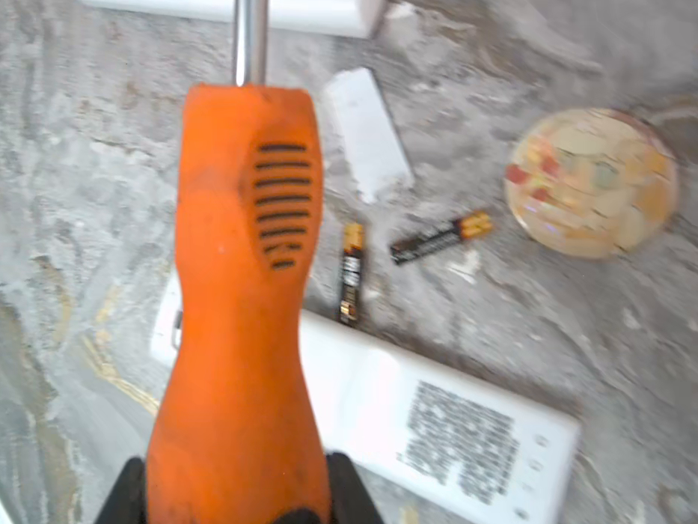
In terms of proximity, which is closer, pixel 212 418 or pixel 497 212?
pixel 212 418

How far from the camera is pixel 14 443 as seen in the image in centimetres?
27.0

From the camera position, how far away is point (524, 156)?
0.23 meters

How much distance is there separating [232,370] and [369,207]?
0.597ft

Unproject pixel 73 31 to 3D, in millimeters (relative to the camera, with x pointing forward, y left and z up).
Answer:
(277, 175, 138)

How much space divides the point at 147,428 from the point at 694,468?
229 mm

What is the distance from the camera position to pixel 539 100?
0.782 ft

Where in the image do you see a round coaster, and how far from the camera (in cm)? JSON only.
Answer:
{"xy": [592, 181], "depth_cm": 22.8}

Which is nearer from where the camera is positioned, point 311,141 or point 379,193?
point 311,141

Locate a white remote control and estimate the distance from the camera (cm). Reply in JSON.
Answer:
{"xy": [437, 433], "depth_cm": 22.1}

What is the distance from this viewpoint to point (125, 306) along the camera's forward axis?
263 millimetres

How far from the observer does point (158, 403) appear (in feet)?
0.85

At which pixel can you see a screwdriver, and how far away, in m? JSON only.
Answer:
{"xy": [242, 263], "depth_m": 0.068}

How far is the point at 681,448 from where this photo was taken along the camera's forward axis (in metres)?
0.23

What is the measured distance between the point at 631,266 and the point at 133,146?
0.24 metres

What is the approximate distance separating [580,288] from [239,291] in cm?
19.5

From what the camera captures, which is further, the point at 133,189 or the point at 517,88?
the point at 133,189

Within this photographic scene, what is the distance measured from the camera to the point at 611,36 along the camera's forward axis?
236 millimetres

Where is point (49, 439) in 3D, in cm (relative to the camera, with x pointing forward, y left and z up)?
(26.6, 17.0, -9.6)

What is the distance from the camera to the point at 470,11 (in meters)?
0.24
